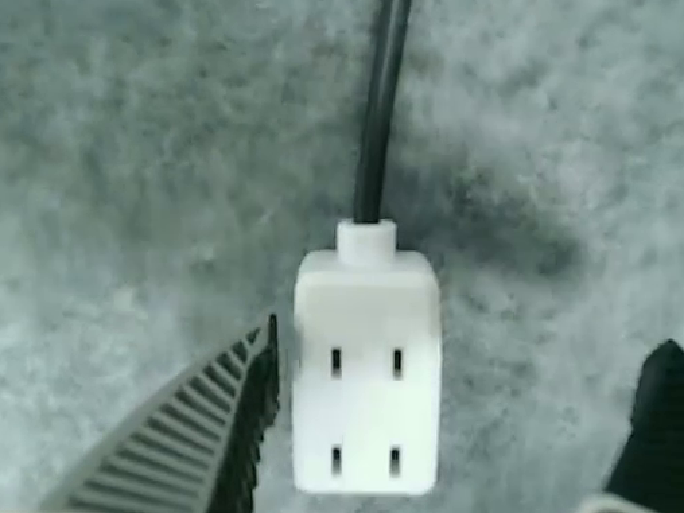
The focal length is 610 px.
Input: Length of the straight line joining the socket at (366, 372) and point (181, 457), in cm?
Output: ~4.6 cm
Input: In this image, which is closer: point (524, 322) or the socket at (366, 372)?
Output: The socket at (366, 372)
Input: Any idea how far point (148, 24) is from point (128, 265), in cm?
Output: ~5.4 cm
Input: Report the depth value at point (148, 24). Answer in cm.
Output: ~11.9 cm
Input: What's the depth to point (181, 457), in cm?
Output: ~8.6 cm
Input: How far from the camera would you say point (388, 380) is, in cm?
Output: ~12.4 cm
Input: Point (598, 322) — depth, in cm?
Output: ~14.3 cm
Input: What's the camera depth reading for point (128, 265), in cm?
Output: ~14.0 cm
